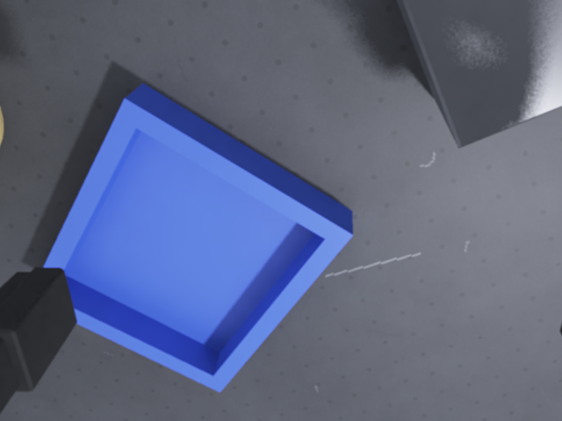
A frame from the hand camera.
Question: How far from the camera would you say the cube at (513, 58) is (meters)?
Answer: Approximately 0.116 meters.

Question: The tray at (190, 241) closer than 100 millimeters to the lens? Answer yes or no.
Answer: No

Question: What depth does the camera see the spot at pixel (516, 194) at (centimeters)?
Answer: 17.7 centimeters or so.

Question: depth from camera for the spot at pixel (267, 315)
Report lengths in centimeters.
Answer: Looks like 19.5 centimeters.

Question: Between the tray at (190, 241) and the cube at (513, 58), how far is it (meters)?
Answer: Somewhere around 0.129 meters.

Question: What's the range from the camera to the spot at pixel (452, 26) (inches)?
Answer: The spot at pixel (452, 26) sits about 4.5 inches away.

